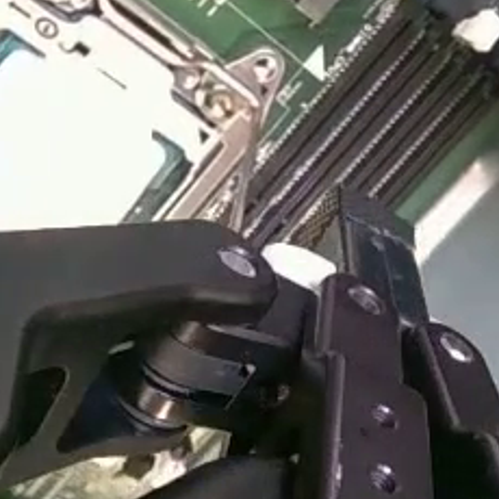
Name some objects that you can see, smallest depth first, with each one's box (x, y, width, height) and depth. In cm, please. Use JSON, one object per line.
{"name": "black memory slot", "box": [250, 0, 169, 210], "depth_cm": 20.6}
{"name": "black memory slot", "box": [247, 33, 204, 210], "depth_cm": 21.9}

